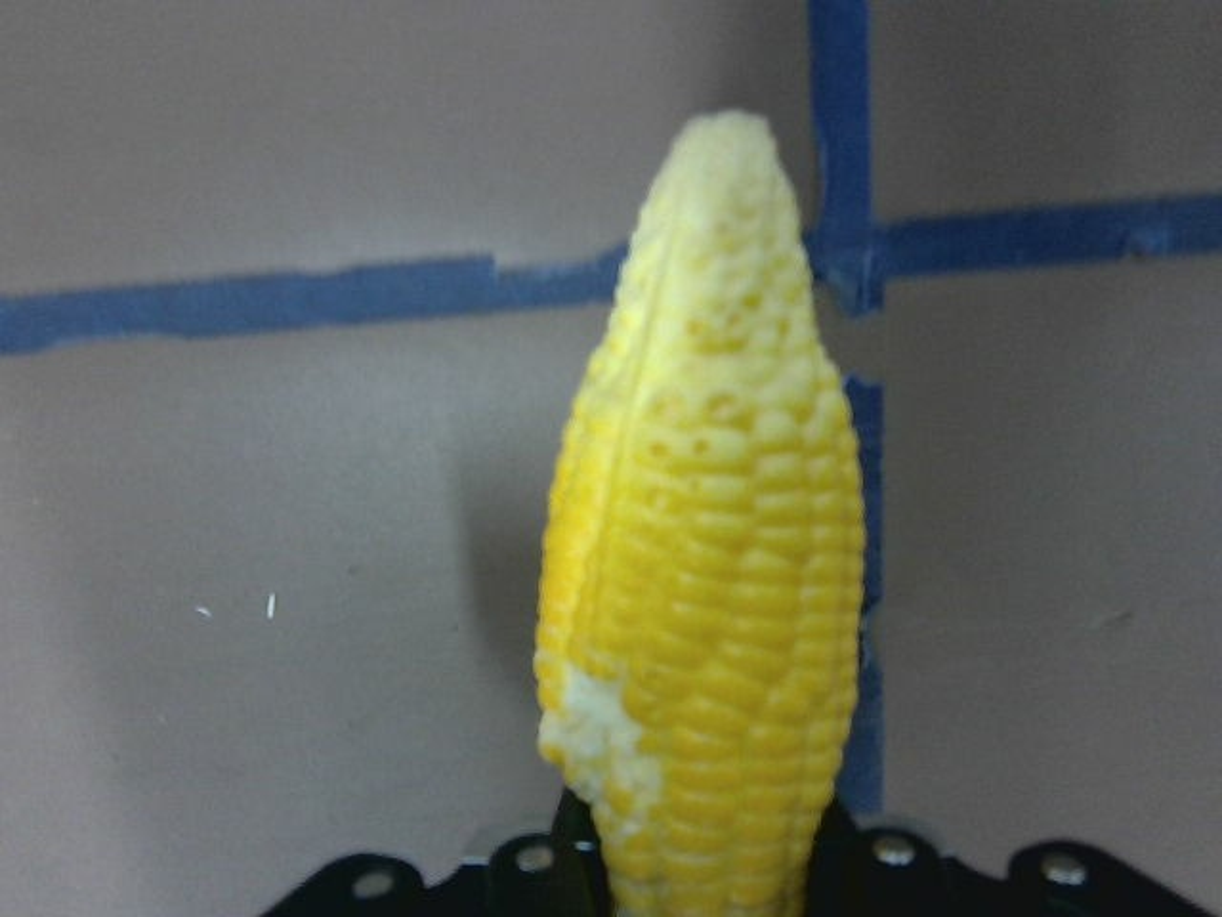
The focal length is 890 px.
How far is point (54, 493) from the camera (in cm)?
17.3
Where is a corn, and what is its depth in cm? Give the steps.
Pixel: (701, 583)
Opposite edges: (551, 507), (862, 524)
Size in the image = √((862 − 551)² + (524 − 507)²) = 311 px
Physical size ≈ 4.3 cm
Depth = focal length × physical size / size in the image = 890 × 4.3 / 311 = 12.3 cm
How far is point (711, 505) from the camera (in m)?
0.111
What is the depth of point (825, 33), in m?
0.152
